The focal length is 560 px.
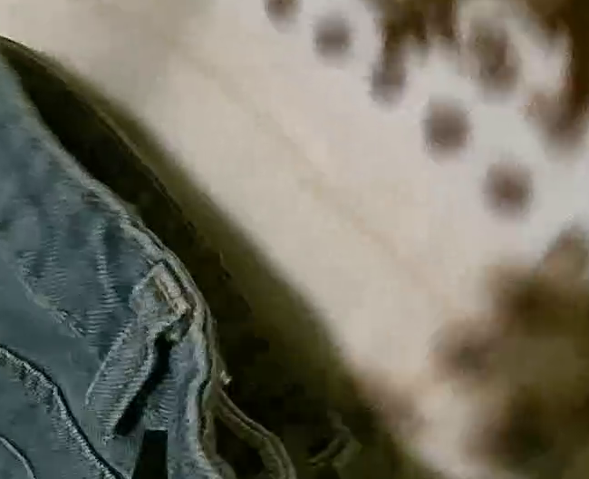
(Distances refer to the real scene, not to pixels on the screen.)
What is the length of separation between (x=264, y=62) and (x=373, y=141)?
3.1cm

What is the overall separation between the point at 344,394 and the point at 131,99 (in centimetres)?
9.1

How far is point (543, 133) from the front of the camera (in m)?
0.093

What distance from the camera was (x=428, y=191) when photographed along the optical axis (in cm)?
10.5

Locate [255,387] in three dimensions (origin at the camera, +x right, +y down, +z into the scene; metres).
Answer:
(-0.009, 0.034, 0.125)

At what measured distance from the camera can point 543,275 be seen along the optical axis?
0.313 feet

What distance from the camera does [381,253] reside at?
4.37 inches

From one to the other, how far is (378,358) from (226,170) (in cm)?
5.4

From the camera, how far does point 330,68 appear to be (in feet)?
0.365

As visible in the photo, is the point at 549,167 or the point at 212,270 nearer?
the point at 549,167

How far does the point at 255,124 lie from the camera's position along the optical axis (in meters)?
0.122

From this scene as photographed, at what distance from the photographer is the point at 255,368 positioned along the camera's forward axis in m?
0.126

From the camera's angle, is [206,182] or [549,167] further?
[206,182]

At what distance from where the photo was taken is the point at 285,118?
118 mm

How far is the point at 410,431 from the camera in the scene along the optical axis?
0.112 meters

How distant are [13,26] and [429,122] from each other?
0.141 metres

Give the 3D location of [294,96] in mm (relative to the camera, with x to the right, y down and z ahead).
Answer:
(0, -30, 117)

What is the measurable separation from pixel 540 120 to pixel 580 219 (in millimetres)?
19

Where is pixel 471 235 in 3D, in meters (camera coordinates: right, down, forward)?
(0.033, -0.001, 0.102)
